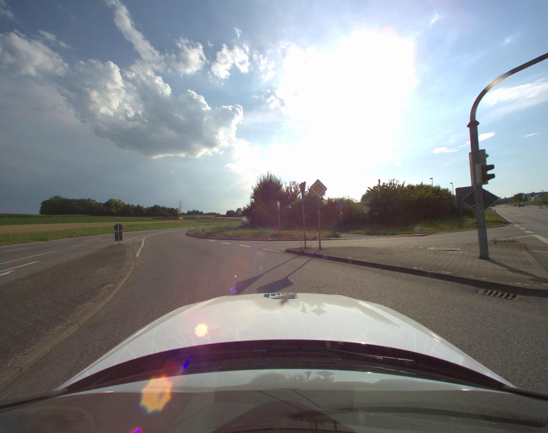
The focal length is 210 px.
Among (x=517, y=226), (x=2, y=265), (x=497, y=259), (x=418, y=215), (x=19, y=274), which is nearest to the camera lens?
(x=497, y=259)

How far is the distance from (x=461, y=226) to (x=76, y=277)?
27106mm

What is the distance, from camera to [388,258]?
257 inches

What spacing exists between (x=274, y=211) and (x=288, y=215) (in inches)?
159

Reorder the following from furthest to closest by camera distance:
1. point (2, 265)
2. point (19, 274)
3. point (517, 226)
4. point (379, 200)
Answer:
point (379, 200)
point (517, 226)
point (2, 265)
point (19, 274)

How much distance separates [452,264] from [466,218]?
31.0 m

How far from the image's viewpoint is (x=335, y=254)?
25.9 ft

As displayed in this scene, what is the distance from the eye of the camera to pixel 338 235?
53.1 ft

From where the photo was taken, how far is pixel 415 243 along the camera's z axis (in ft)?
34.5

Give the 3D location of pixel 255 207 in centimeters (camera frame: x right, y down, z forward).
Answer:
(-369, -127, 3427)

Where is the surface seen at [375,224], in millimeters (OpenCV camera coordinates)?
(10972, 1046, 23033)

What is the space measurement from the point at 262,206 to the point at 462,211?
1238 inches

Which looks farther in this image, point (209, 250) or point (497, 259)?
point (209, 250)

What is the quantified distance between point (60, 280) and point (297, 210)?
2179 cm

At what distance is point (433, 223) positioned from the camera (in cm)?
2167

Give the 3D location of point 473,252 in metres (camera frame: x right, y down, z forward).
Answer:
(6.94, 1.32, 7.28)

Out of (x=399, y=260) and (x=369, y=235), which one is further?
(x=369, y=235)

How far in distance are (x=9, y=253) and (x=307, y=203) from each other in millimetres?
26753

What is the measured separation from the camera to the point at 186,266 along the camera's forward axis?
754 centimetres

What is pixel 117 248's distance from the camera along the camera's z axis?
14.2m

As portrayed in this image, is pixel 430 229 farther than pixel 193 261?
Yes

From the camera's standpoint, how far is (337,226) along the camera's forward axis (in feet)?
77.9

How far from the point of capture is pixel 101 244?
19407mm
